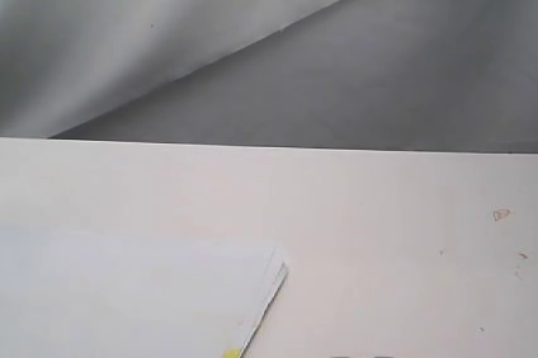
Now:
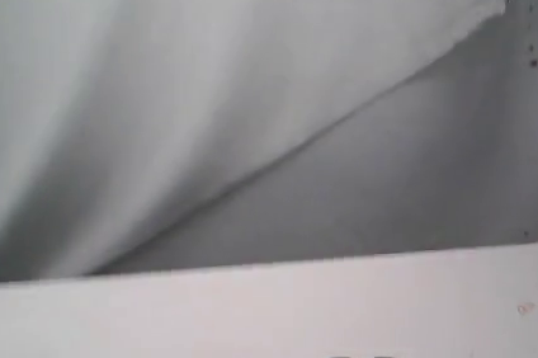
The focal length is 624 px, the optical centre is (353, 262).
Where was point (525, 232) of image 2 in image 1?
[509, 146]
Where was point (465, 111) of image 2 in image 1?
[465, 6]
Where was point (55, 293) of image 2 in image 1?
[12, 153]
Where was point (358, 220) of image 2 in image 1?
[340, 114]
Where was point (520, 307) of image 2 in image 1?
[499, 216]
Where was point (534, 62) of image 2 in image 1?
out of view
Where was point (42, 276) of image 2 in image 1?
[0, 136]
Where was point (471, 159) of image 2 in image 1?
[465, 60]
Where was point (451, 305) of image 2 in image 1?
[428, 206]
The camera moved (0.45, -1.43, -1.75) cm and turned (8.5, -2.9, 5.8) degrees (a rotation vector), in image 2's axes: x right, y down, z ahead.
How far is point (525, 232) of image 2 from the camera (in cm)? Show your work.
Same point in image 1: (509, 146)
Lens distortion: small
With the camera's turn undone = (509, 146) rotated by (-8.5, 2.9, -5.8) degrees = (532, 222)
Disparity in y = 222 - 232 = -10 px
Pixels from centre = 222 - 262 = -40 px
Depth = (focal length · move down - pixels from centre · move ahead) / disparity = (624 · (-1.43) - (-40) · (-1.75)) / (-10) = (-892.32 - 70) / (-10) = -962.32 / (-10) = 96.2 cm
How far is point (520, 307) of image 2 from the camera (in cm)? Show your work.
Same point in image 1: (499, 216)
Lens distortion: small
With the camera's turn undone = (499, 216) rotated by (-8.5, 2.9, -5.8) degrees = (532, 292)
Disparity in y = 292 - 307 = -15 px
Pixels from centre = 292 - 262 = 30 px
Depth = (focal length · move down - pixels from centre · move ahead) / disparity = (624 · (-1.43) - 30 · (-1.75)) / (-15) = (-892.32 - (-52.5)) / (-15) = -839.82 / (-15) = 56.0 cm
